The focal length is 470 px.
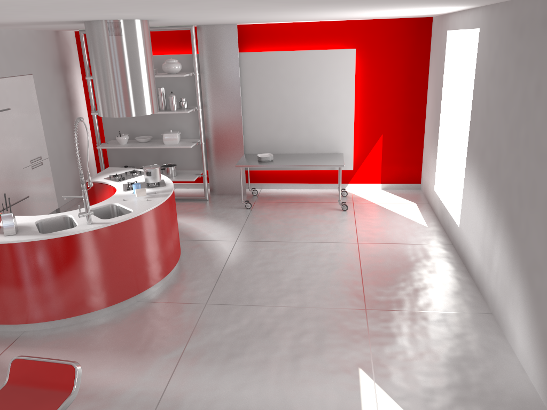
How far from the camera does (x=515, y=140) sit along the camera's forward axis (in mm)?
3698

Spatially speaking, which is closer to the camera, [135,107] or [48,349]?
[48,349]

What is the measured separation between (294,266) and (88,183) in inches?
90.5

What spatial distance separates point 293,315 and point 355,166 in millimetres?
3924

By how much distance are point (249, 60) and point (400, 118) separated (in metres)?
2.47

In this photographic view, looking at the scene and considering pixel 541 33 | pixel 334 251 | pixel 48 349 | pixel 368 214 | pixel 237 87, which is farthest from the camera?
pixel 237 87

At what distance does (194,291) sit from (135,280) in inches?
23.5

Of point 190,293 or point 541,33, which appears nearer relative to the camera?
point 541,33

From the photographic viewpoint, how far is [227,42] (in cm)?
692

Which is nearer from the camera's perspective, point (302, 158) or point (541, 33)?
point (541, 33)

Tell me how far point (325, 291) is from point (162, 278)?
1.65 metres

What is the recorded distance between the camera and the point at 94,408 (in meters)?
3.27

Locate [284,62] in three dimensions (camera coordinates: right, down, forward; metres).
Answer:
(0.16, -2.11, 6.98)

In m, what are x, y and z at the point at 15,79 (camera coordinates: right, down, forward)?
(-3.33, -1.62, 6.11)

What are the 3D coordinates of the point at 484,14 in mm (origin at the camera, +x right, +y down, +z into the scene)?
(2000, -1807, 4496)

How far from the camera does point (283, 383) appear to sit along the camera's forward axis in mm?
3441

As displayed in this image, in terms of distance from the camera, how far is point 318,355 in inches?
147

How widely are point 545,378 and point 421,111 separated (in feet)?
16.0

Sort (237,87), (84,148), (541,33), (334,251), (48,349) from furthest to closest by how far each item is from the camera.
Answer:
(84,148) > (237,87) > (334,251) > (48,349) > (541,33)

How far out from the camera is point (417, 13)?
5.49 metres

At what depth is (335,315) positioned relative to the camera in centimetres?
426

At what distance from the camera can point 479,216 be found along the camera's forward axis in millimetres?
4595

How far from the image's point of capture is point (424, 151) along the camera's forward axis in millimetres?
7340
